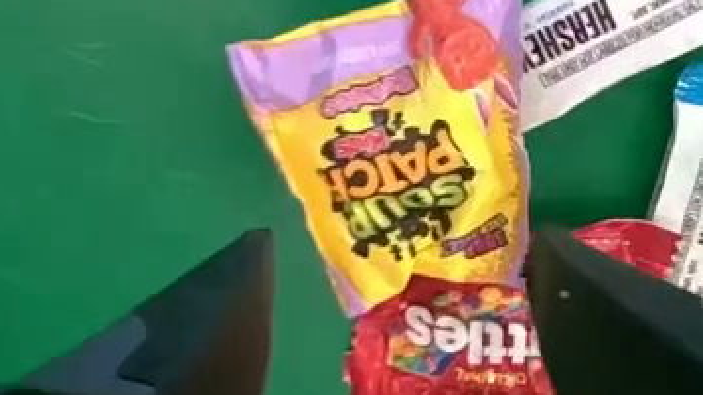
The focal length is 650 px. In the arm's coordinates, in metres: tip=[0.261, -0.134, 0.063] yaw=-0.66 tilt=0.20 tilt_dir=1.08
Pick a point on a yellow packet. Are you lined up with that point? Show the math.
Yellow packet: pixel (395, 145)
Where the gripper would land: (397, 187)
Gap right in the image ~ -0.001 m
Gap up in the image ~ 0.011 m
Image right, in the arm's axes = (cos(yaw), sin(yaw)) = (cos(-0.66), sin(-0.66)) = (0.790, -0.613)
Image up, in the arm's axes = (-sin(yaw), cos(yaw)) = (0.613, 0.790)
Move = gap right * image right + gap up * image up = -0.001 * (0.790, -0.613) + 0.011 * (0.613, 0.790) = (0.006, 0.009) m
Goal = tip + move = (0.261, -0.134) + (0.006, 0.009) = (0.267, -0.125) m
Distance to move = sqrt(0.006**2 + 0.009**2) = 0.011 m
Lined up (within 0.02 m)? 0.011 < 0.02, so yes
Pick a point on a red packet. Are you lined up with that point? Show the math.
Red packet: pixel (455, 352)
Where the gripper would land: (397, 187)
Gap right in the image ~ 0.018 m
Gap up in the image ~ -0.051 m
Image right, in the arm's axes = (cos(yaw), sin(yaw)) = (cos(-0.66), sin(-0.66)) = (0.790, -0.613)
Image up, in the arm's axes = (-sin(yaw), cos(yaw)) = (0.613, 0.790)
Move = gap right * image right + gap up * image up = 0.018 * (0.790, -0.613) + (-0.051) * (0.613, 0.790) = (-0.017, -0.051) m
Goal = tip + move = (0.261, -0.134) + (-0.017, -0.051) = (0.244, -0.185) m
Distance to move = sqrt((-0.017)**2 + (-0.051)**2) = 0.054 m
Lined up (within 0.02 m)? 0.054 >= 0.02, so no
